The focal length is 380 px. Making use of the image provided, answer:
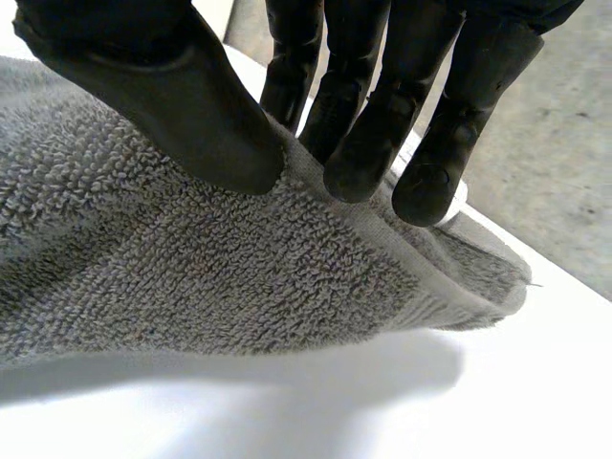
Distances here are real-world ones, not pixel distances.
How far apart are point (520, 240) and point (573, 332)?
0.175 meters

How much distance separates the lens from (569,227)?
47.5 cm

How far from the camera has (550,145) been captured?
0.477 meters

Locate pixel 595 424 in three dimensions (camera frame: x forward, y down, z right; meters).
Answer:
(0.276, 0.146, 0.216)

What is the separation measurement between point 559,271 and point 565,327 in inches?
5.15

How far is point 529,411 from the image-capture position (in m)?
0.264

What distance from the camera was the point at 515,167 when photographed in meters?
0.507

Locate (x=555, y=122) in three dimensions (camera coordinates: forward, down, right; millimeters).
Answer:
(470, -131, 318)

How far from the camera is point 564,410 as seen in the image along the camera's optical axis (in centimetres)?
27.6

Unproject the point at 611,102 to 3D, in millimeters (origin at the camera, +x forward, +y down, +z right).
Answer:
(432, -143, 357)

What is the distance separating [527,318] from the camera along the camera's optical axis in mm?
359

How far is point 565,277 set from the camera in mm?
463

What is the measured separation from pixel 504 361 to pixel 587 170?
0.301 meters

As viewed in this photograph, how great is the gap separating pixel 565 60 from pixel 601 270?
0.854 feet

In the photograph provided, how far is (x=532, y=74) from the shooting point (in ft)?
1.570

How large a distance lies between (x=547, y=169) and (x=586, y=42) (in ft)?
0.494

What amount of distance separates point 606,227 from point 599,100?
0.150 m

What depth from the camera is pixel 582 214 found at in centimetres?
46.5
